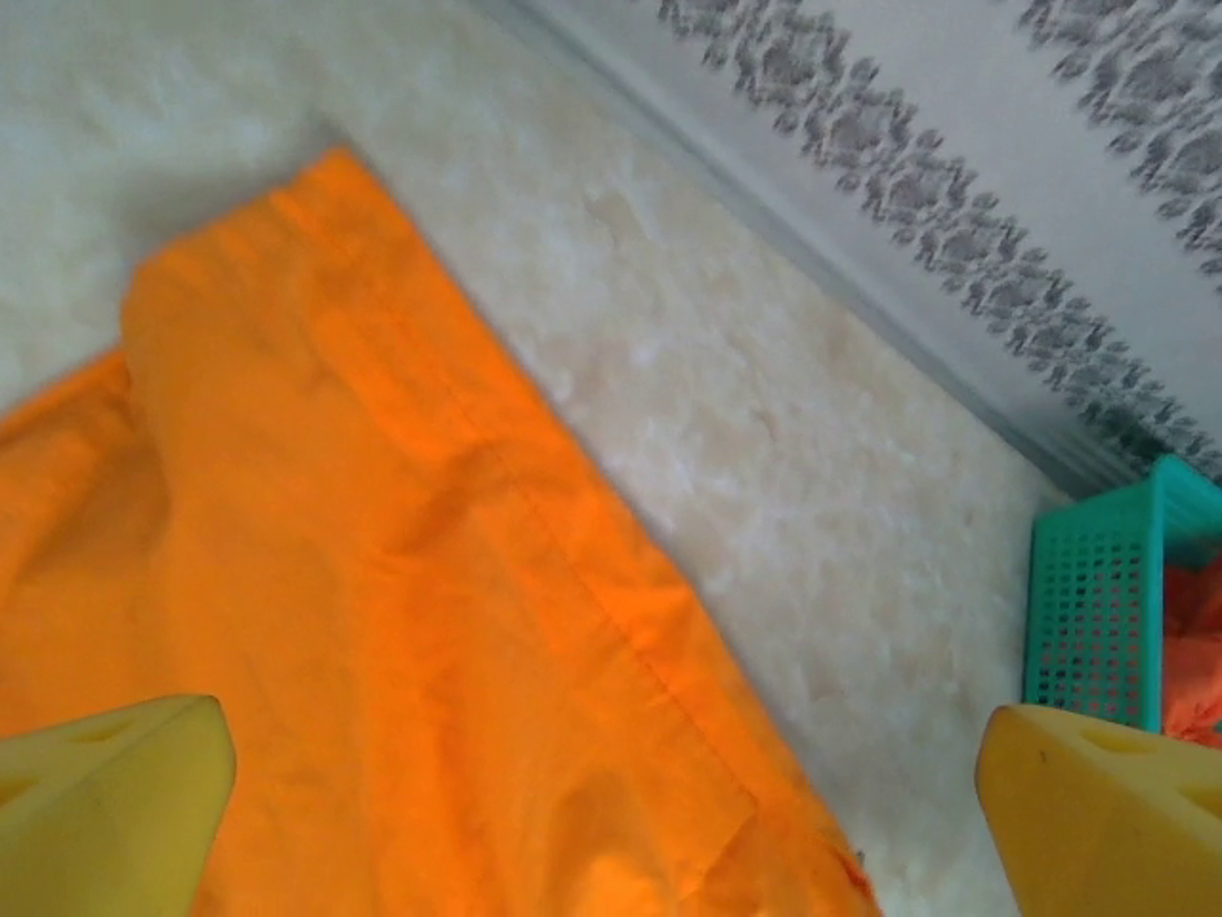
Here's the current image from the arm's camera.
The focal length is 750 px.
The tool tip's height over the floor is 24.7 centimetres.
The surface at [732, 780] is 3.4 centimetres above the floor.
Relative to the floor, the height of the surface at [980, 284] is 5.7 centimetres.
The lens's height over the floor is 32.8 centimetres.
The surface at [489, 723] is 2.2 centimetres above the floor.
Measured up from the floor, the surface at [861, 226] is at 2.6 centimetres.
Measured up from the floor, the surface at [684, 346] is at 0.0 centimetres.
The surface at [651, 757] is 2.8 centimetres above the floor.
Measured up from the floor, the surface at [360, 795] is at 2.1 centimetres.
